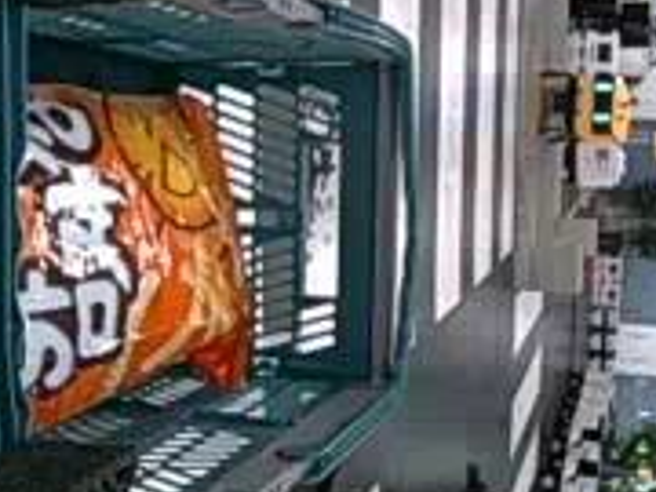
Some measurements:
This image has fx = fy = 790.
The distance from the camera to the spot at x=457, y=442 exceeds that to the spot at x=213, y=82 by 13.9 feet.
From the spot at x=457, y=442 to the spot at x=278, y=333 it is 14.5 feet.
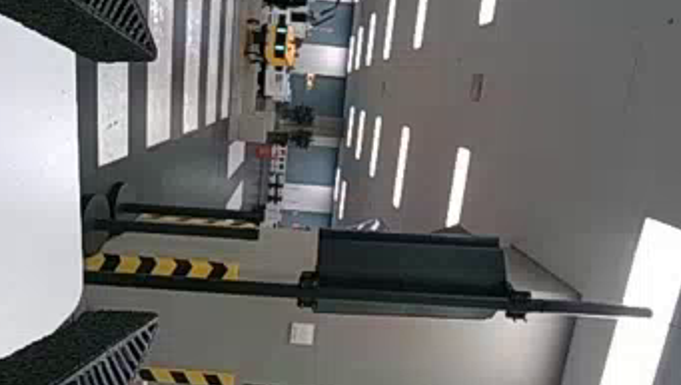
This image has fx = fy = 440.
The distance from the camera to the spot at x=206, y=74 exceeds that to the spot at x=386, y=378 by 6.9 feet.
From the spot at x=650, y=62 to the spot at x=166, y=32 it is 10.0 feet.
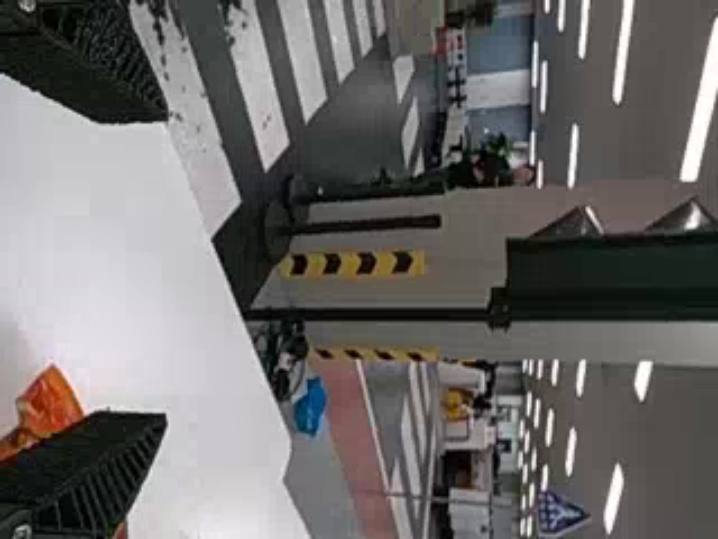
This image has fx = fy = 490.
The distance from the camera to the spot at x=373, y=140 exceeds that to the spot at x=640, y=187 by 7.4 feet.
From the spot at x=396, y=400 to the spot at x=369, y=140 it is 10.2 feet.
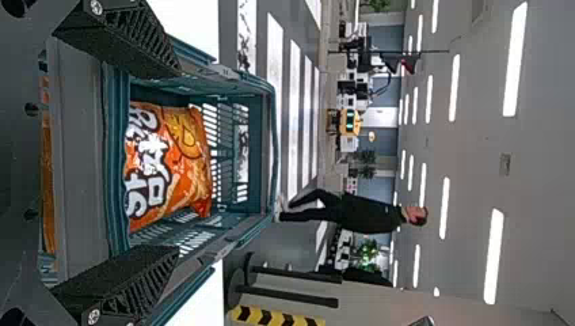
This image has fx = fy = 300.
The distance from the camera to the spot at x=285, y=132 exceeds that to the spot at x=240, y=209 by 11.2 feet.
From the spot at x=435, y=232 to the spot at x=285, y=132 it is 15.4 feet.
